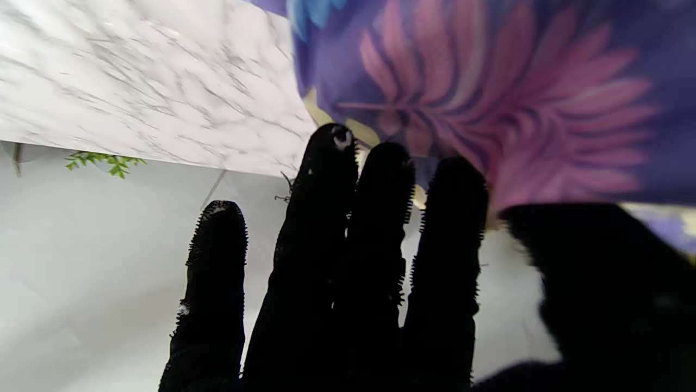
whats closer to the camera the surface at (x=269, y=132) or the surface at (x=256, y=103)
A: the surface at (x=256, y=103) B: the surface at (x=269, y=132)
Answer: A
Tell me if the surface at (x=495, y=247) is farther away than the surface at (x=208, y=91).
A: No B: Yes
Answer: B
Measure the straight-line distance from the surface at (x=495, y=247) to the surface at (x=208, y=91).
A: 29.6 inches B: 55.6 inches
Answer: A
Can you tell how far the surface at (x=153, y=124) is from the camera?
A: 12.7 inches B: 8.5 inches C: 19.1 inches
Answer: A
